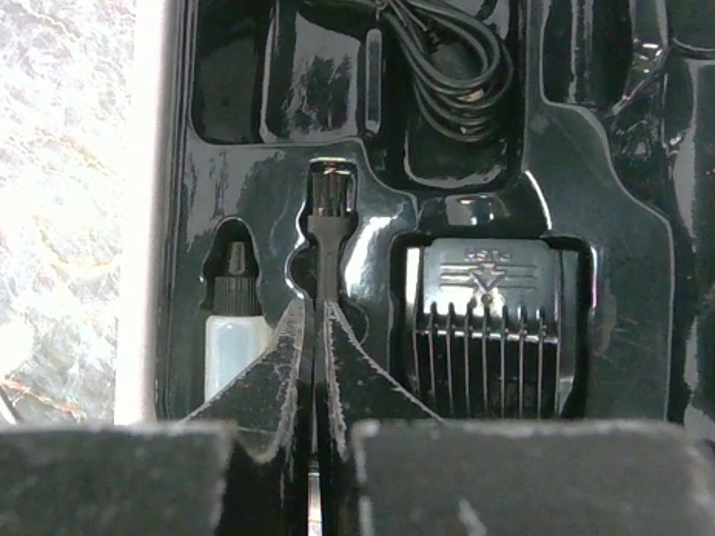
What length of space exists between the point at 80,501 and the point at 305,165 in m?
0.15

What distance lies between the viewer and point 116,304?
249mm

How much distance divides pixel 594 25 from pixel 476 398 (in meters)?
0.11

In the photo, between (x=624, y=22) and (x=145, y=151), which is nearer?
(x=624, y=22)

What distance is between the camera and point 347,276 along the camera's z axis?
0.17 metres

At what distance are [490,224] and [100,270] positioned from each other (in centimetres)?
16.8

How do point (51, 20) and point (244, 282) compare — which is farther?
point (51, 20)

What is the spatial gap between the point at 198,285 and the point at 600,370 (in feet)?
0.38

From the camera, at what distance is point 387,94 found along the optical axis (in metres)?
0.19

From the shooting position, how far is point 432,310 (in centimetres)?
17.0

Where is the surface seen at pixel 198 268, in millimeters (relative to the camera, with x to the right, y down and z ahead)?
(-49, 0, 184)

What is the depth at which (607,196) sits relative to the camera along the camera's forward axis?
0.520 feet

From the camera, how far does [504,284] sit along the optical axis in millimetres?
166

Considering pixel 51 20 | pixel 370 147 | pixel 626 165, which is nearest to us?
pixel 626 165

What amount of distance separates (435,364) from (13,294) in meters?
0.20

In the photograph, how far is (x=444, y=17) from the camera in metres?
0.19

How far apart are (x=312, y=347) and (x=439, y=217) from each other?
7.2cm

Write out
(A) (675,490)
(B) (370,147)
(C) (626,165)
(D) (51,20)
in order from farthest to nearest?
(D) (51,20), (B) (370,147), (C) (626,165), (A) (675,490)

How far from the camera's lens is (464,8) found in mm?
207

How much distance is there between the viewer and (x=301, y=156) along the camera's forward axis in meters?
0.18

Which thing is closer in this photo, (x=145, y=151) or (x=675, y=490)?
(x=675, y=490)

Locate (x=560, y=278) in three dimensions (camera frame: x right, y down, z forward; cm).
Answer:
(5.3, 0.2, 16.2)

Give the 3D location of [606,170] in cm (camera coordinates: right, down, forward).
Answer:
(6.5, -2.6, 15.9)
